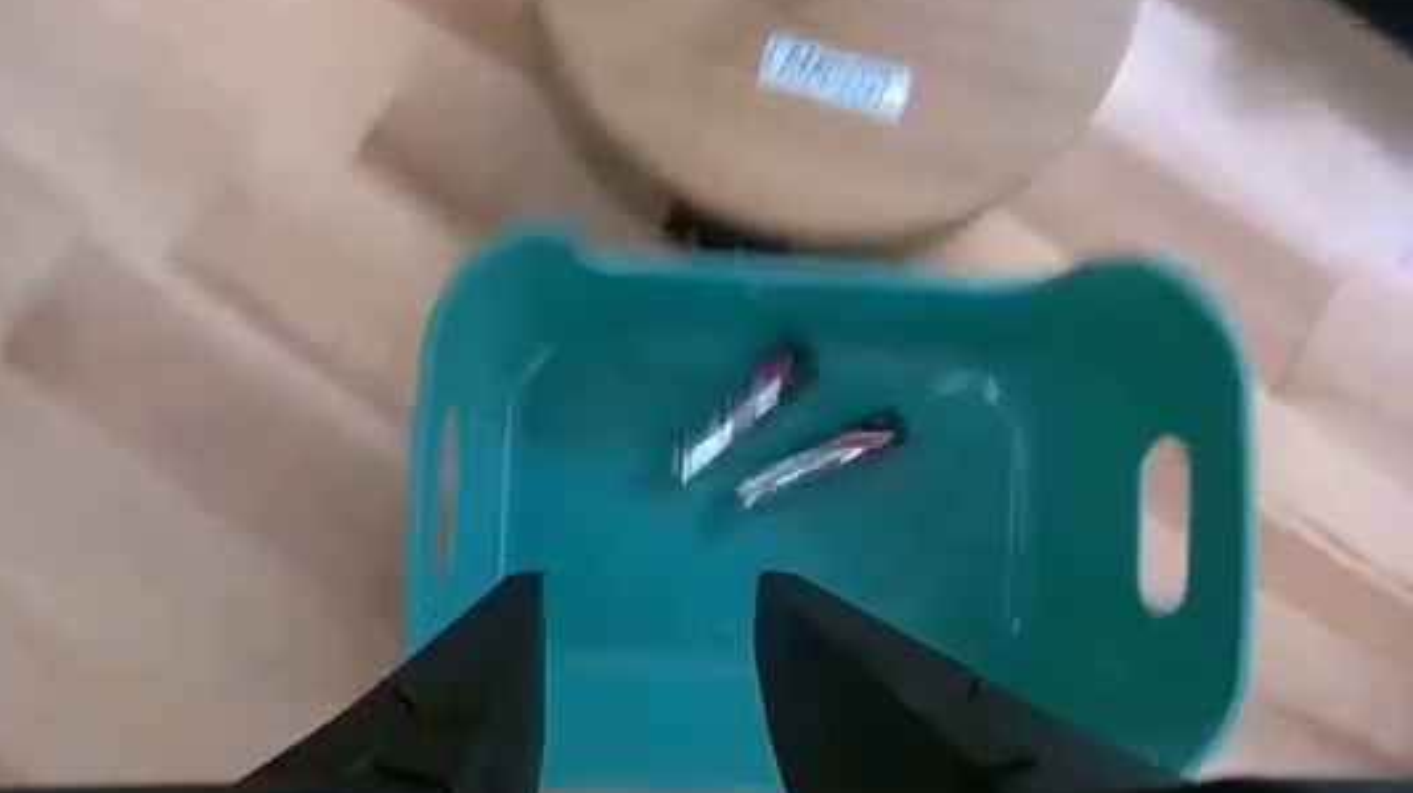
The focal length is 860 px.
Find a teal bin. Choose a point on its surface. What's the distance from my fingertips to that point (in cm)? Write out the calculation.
Where the fingertips would meet: at (667, 606), depth ≈ 10.9 cm
Teal bin: at (592, 348), depth ≈ 21.3 cm
Forward = object depth − fingertip depth = 21.3 − 10.9 = 10.4 cm
Right of the fingertips ≈ -0.8 cm
Down from the fingertips ≈ -4.6 cm
Straight-line distance = √(forward² + right² + down²) = √(10.4² + (-0.8)² + (-4.6)²) = 11.4 cm
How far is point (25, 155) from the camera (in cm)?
21.5
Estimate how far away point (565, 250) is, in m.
0.161
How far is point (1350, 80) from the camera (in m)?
0.227
